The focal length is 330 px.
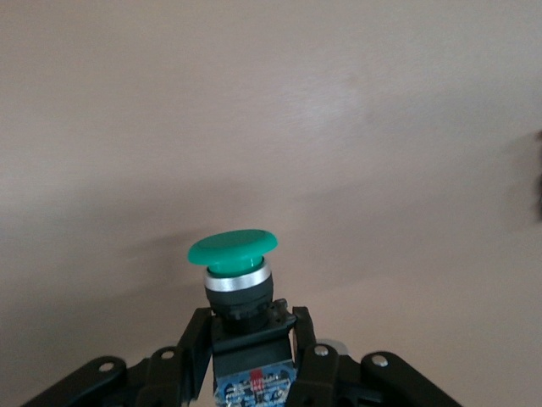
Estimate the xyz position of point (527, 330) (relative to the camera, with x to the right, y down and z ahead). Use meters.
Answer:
(0.237, 0.117, 0.302)

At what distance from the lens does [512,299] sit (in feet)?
0.970

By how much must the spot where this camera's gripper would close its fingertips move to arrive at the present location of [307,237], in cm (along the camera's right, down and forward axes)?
(3.8, -3.4, 9.6)

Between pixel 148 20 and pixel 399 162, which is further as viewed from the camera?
pixel 399 162

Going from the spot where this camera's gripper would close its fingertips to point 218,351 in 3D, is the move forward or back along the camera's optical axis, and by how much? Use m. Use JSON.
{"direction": "back", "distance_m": 0.035}

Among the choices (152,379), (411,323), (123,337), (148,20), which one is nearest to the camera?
(152,379)

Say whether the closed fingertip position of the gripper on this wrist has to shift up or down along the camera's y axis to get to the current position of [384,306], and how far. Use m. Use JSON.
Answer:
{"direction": "down", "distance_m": 0.027}

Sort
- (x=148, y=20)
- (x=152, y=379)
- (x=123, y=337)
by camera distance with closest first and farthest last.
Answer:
1. (x=152, y=379)
2. (x=148, y=20)
3. (x=123, y=337)

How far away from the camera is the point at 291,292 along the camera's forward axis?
0.264 m

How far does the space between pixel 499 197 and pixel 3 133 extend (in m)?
0.383

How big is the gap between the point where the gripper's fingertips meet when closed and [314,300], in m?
0.115

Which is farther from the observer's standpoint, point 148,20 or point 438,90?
point 438,90

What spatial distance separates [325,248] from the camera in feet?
0.864

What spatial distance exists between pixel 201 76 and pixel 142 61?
1.62 inches

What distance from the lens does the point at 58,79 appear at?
0.219 m

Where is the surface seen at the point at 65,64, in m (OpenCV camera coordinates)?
(-0.140, -0.095, 0.218)

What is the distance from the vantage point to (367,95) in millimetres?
251

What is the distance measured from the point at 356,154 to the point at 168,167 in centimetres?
14.2

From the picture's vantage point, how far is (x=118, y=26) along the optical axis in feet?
0.722

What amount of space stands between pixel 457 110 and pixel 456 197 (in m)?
0.071

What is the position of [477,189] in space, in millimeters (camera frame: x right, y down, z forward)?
(173, -13, 275)

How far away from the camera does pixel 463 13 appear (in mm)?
252

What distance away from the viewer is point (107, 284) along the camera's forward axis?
0.794ft

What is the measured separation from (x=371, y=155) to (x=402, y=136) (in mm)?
30

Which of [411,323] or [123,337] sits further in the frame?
[411,323]

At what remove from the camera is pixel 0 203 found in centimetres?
22.4

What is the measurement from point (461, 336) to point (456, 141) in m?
0.174
